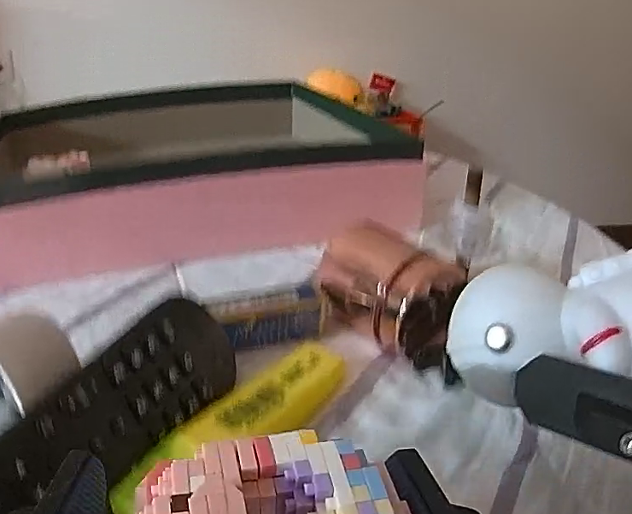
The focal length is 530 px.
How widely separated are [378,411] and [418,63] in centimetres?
152.5

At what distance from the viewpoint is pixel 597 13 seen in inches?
65.99

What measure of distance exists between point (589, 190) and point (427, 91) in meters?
0.958

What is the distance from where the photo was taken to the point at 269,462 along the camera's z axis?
0.091 metres

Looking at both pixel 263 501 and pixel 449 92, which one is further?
pixel 449 92

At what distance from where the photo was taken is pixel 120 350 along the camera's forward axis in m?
0.156

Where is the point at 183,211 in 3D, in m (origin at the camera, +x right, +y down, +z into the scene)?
(-0.069, -0.024, 0.269)

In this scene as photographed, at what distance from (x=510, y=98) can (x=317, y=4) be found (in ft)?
2.508

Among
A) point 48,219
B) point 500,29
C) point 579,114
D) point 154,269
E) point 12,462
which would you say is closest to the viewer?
point 12,462

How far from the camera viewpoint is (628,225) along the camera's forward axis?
2.242 metres

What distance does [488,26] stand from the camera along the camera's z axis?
1559 mm

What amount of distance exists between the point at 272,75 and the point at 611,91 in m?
1.423

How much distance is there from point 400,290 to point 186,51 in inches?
49.75

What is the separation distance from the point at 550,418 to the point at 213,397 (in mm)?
115

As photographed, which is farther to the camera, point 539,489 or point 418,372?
point 418,372

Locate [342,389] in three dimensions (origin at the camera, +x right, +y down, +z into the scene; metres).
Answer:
(0.010, 0.050, 0.195)

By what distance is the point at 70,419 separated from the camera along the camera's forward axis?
133mm

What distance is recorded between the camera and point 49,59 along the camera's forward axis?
3.780ft

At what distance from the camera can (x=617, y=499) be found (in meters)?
0.145

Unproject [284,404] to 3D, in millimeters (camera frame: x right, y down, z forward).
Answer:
(-10, 49, 170)

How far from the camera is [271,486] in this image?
0.298ft

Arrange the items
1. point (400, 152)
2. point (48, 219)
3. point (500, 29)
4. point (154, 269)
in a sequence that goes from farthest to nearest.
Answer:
1. point (500, 29)
2. point (400, 152)
3. point (154, 269)
4. point (48, 219)

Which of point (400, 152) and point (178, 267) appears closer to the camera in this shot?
point (178, 267)
